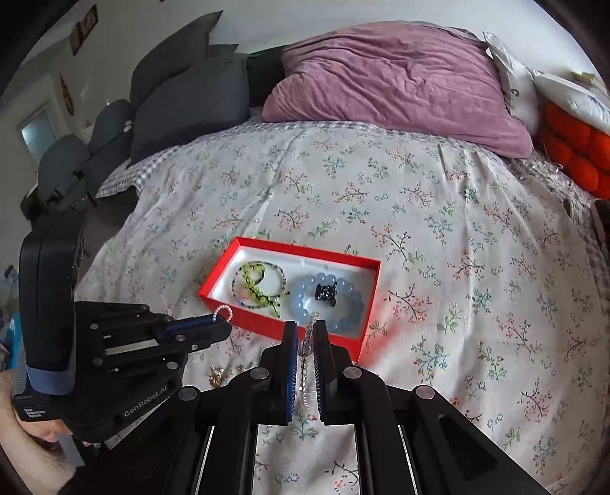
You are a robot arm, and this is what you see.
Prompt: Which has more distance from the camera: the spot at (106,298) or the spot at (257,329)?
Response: spot at (106,298)

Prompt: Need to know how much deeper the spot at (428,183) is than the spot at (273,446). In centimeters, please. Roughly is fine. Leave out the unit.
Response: 17

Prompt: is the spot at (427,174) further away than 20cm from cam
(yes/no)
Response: Yes.

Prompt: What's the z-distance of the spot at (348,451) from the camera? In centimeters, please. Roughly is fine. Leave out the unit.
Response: 16

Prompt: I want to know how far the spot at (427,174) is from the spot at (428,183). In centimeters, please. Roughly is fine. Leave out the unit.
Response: 2

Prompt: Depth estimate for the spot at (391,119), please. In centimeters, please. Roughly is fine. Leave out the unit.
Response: 49

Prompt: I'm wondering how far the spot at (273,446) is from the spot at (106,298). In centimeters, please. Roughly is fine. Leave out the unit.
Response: 41

